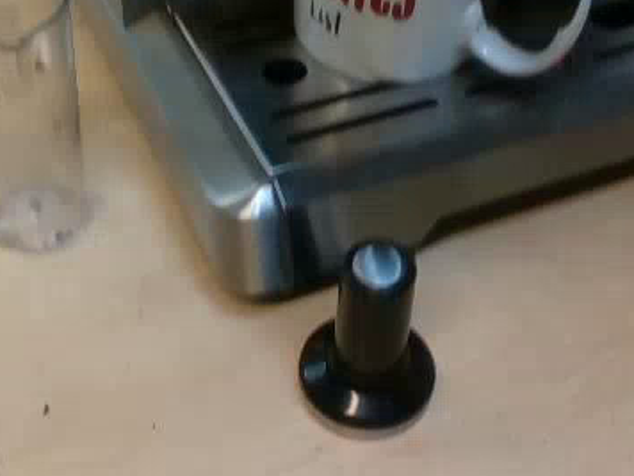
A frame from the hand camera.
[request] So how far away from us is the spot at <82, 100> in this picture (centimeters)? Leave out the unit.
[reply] 50.4
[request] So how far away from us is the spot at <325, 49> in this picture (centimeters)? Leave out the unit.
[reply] 43.1
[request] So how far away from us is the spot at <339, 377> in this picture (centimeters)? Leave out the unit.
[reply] 38.4
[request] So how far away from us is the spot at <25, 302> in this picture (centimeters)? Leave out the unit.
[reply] 42.1
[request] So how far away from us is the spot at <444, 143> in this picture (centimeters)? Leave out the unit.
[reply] 41.4
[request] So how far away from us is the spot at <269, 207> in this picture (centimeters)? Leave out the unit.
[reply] 39.0
